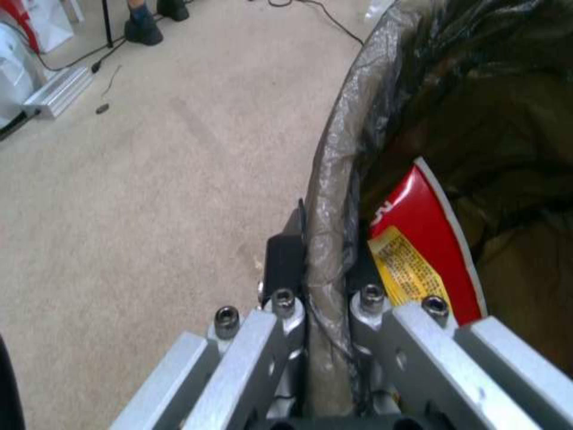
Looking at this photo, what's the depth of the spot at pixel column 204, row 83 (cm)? Approx. 110.3 cm
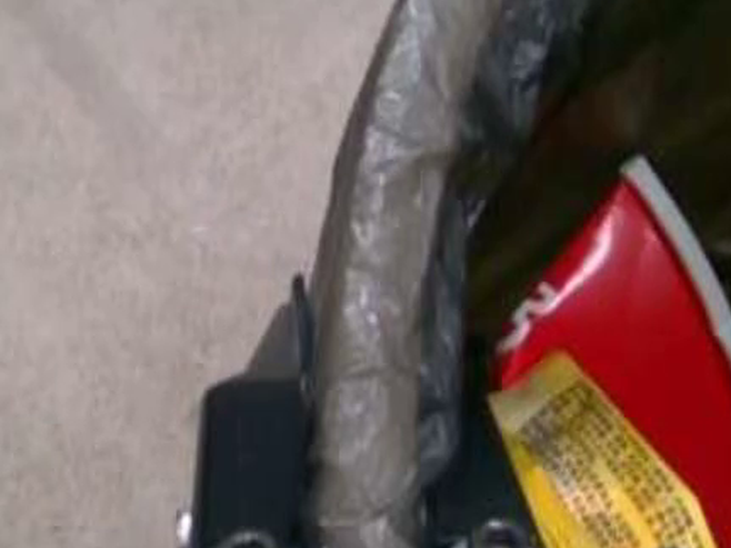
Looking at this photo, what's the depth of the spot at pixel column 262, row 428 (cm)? Approx. 11.9 cm
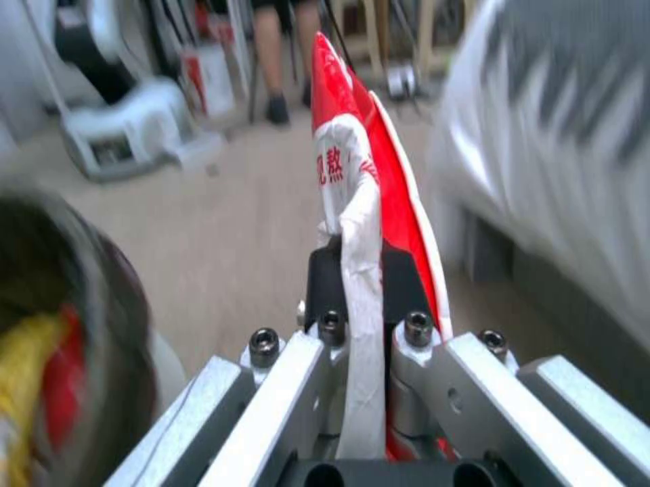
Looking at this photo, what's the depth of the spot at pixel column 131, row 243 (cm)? Approx. 115.2 cm
